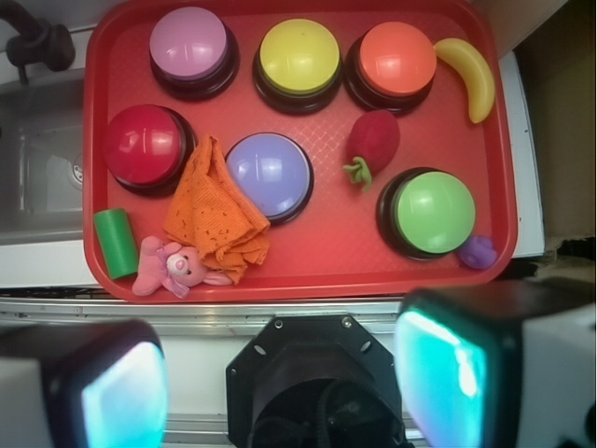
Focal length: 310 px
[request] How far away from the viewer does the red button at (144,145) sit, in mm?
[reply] 266
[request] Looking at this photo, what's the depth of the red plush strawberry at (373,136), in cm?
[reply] 25.7
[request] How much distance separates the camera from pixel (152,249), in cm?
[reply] 27.7
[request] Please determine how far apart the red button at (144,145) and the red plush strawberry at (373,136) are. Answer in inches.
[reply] 7.8
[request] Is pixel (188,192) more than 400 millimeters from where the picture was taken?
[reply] No
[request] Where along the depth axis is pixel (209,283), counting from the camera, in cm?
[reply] 28.4
